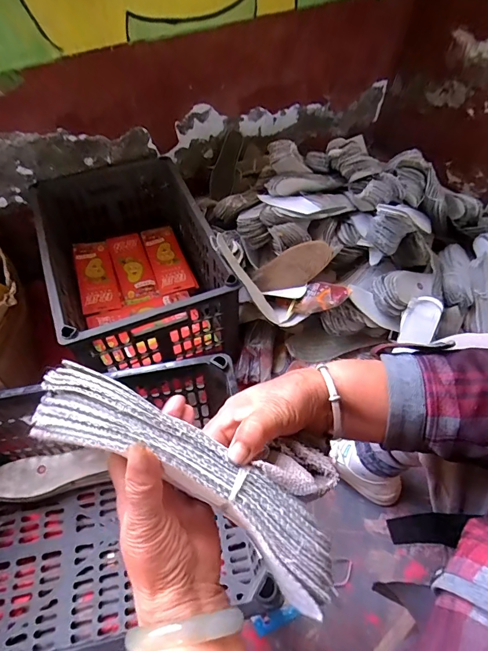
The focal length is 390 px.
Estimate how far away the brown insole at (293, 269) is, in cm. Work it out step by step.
Edges: (261, 291), (330, 246)
Real size ≈ 17.9 cm
Size in the image = √((330 - 261)² + (291 - 246)²) = 82 px
Depth = focal length · real size / size in the image = 390 · 17.9 / 82 = 85.1 cm
